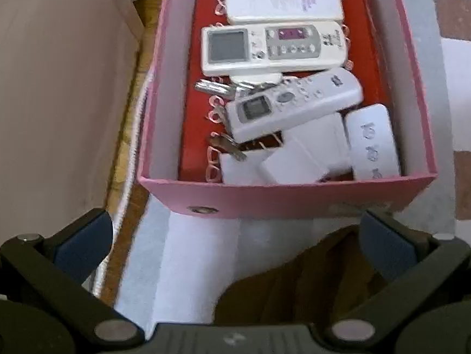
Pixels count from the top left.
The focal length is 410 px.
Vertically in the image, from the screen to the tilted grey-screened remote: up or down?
down

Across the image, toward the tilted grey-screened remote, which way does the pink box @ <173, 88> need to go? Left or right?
right

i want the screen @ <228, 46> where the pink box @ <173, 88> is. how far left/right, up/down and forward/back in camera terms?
left by 1.9 inches; down by 1.7 inches; back by 1.3 inches

